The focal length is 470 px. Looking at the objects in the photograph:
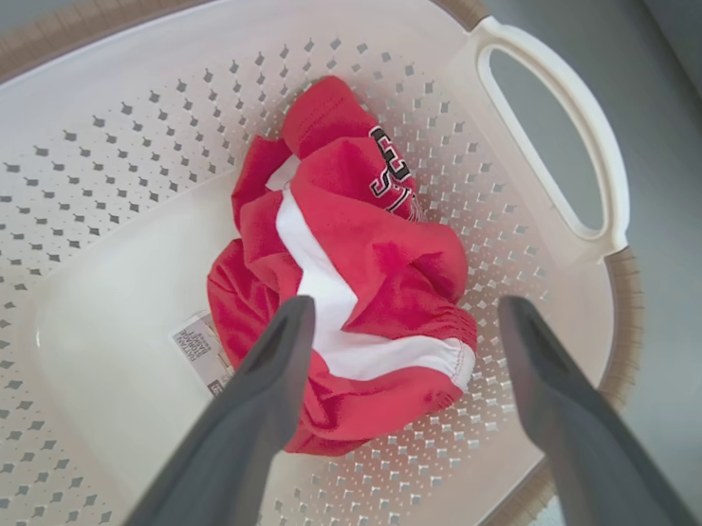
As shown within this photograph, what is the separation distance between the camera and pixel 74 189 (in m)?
0.25

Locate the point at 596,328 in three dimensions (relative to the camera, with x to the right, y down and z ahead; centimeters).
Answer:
(10.3, 2.8, 18.6)

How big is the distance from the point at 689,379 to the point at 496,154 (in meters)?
0.27

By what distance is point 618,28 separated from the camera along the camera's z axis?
0.37 metres

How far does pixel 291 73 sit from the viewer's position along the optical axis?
24.3 centimetres

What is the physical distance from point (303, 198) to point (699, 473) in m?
0.36

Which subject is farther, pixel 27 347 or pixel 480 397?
pixel 27 347

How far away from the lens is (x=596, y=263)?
184mm

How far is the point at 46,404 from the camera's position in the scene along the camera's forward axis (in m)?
0.28

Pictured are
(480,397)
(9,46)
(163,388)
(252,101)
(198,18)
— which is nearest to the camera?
(9,46)

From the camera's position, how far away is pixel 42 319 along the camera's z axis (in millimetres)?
286

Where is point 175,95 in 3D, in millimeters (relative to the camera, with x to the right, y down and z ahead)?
(-81, -78, 225)

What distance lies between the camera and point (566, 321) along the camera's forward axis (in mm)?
202

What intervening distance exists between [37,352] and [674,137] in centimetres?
48.1

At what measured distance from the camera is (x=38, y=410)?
0.28 m

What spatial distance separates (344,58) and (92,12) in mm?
106

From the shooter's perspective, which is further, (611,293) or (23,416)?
(23,416)

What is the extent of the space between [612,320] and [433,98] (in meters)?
0.13

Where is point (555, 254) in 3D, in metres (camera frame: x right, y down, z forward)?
(0.093, -0.003, 0.203)

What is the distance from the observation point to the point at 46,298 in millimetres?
287

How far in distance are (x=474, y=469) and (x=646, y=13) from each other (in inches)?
16.28

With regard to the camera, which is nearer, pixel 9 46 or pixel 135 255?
pixel 9 46

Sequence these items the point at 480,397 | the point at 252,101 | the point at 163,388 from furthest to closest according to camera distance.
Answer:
the point at 163,388 → the point at 252,101 → the point at 480,397
